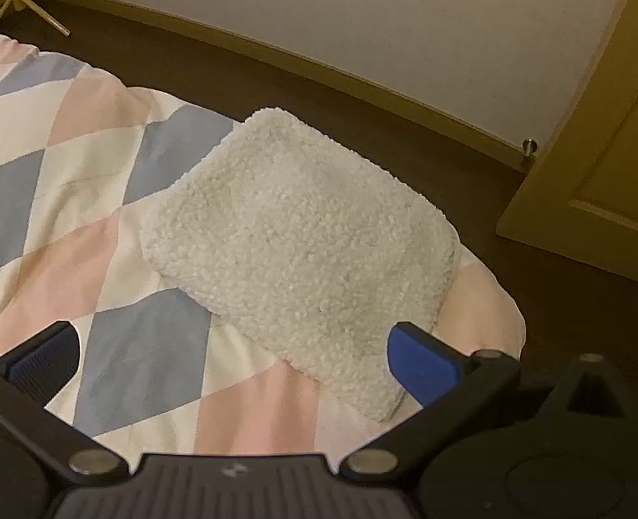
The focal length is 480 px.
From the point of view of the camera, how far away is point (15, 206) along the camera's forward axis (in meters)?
0.462

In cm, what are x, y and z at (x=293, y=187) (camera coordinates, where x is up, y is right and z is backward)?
(7.1, -2.5, -46.8)

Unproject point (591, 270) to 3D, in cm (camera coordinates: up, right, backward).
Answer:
(-5.3, 80.6, -122.6)

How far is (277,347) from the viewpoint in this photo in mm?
415

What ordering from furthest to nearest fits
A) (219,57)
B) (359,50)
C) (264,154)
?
(219,57)
(359,50)
(264,154)

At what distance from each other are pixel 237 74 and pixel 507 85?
873 mm

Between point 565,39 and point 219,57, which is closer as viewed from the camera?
point 565,39

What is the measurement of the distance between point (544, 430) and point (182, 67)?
165.0cm

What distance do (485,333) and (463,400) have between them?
423 mm

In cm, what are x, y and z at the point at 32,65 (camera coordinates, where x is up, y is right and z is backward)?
(28.4, -41.8, -56.8)

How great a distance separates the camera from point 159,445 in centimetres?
38.4

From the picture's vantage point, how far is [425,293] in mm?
463

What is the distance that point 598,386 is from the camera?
0.293 ft

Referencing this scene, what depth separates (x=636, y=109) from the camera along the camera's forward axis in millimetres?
793

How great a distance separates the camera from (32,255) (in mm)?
459

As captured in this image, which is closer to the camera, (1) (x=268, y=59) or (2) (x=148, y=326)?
(2) (x=148, y=326)

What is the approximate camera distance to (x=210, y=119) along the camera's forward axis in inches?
22.75

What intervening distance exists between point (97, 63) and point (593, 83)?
1.547 meters

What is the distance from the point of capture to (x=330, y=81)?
1468 mm

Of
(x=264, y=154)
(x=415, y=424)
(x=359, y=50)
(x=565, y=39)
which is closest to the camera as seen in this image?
(x=415, y=424)

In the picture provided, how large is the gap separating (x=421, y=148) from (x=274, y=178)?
3.339 feet

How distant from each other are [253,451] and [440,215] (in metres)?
0.311

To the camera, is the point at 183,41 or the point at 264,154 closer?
the point at 264,154
